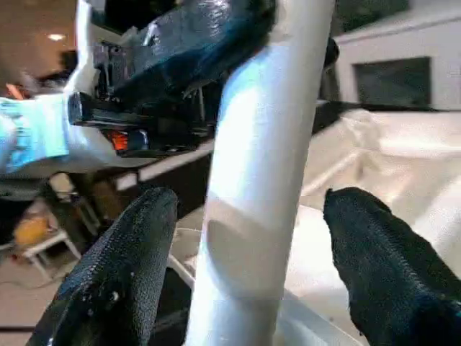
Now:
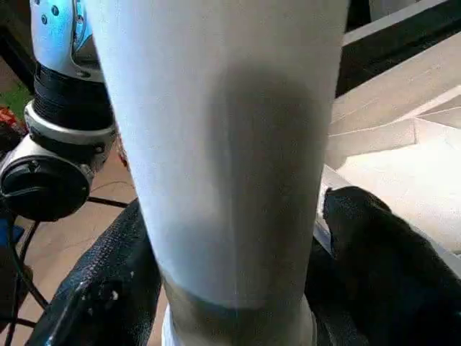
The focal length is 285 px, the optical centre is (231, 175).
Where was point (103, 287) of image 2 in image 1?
on the gripper
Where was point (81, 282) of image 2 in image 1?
on the gripper
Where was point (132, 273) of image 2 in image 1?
on the gripper
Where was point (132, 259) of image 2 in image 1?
on the gripper
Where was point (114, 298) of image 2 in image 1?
on the gripper
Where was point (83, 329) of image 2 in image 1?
on the gripper
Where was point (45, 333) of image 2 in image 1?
on the gripper
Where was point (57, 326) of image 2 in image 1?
on the gripper
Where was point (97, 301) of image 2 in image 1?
on the gripper
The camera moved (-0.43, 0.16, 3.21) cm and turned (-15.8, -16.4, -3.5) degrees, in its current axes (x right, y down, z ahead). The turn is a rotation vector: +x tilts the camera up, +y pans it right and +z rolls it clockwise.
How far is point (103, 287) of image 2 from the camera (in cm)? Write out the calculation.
Same point in image 1: it moves with the camera, so can't triangulate
Depth by eye ≈ 6.0 cm
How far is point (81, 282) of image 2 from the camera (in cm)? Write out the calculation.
Same point in image 1: it moves with the camera, so can't triangulate
Depth by eye ≈ 6.0 cm
